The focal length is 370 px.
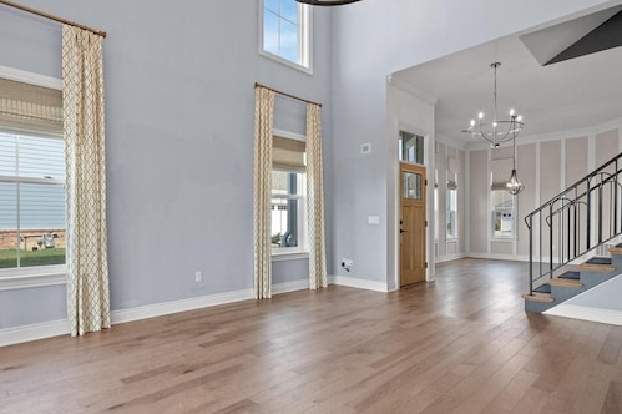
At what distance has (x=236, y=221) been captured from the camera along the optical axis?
5.20 meters

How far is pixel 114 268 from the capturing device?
4.16 meters

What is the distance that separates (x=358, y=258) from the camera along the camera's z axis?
242 inches

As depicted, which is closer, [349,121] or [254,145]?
[254,145]

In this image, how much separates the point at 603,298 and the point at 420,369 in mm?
2681

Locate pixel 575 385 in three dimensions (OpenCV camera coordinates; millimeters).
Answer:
(1821, 1232, 2395)

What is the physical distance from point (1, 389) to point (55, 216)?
1.90 m

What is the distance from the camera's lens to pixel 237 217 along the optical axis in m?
5.21

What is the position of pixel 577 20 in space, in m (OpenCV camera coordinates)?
(3.53, -2.46, 4.77)

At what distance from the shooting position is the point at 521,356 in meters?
2.95

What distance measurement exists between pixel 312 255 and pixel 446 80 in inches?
144

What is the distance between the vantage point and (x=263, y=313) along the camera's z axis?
14.7 feet

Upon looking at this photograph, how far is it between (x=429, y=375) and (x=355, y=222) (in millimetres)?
3710

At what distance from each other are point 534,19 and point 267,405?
4.79m

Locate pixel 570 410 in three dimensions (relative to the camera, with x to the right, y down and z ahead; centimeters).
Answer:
(155, 122, 207)

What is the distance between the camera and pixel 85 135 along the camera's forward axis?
12.9ft

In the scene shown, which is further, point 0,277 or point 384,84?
point 384,84

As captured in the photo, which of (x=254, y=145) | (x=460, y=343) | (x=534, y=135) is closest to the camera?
(x=460, y=343)

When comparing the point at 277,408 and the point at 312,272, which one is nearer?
the point at 277,408

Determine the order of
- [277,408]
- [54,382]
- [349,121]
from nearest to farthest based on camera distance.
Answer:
1. [277,408]
2. [54,382]
3. [349,121]

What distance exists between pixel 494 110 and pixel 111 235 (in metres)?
7.67

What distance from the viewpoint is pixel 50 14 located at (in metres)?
3.83

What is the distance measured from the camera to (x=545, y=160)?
968 centimetres
